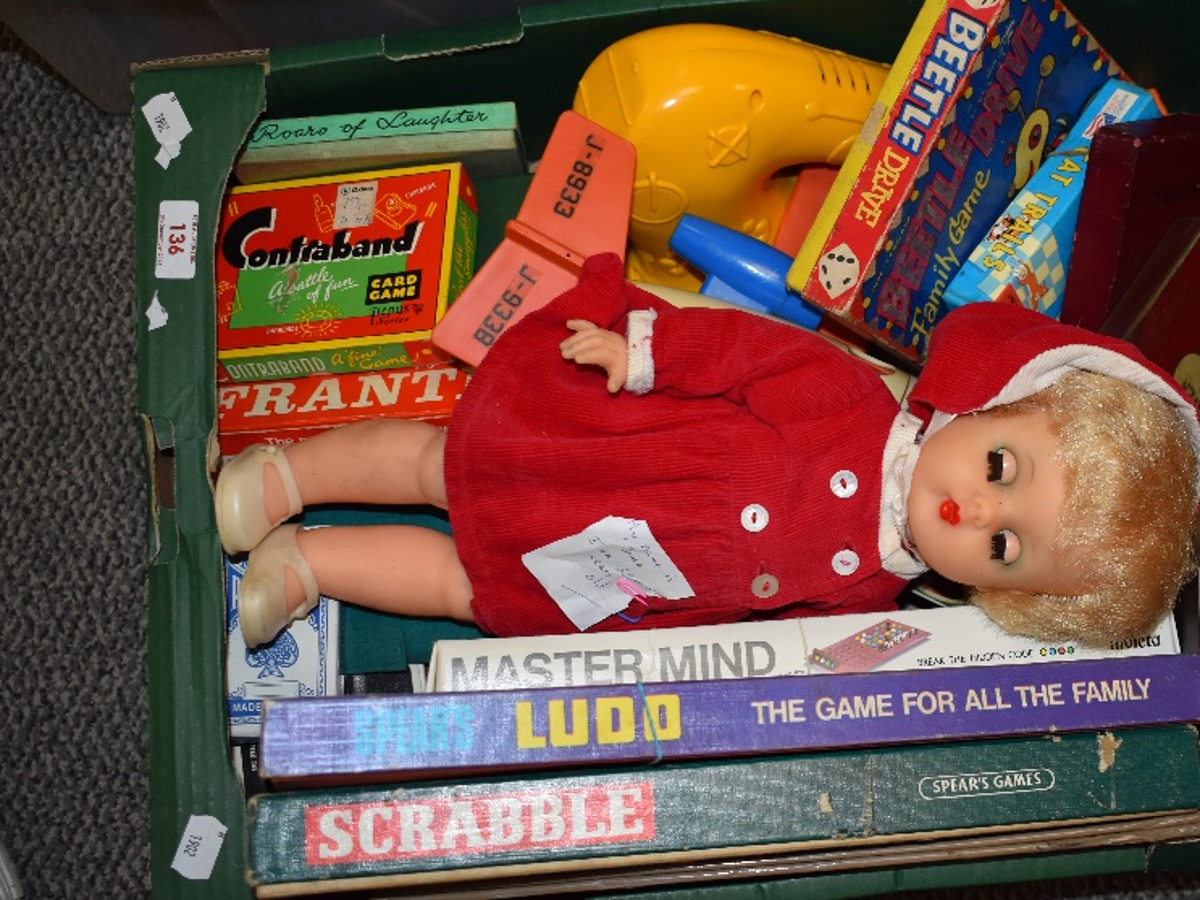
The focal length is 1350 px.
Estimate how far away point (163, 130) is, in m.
0.859
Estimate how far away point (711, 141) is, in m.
0.943
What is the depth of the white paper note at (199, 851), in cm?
75.2
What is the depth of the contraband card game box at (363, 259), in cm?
92.9
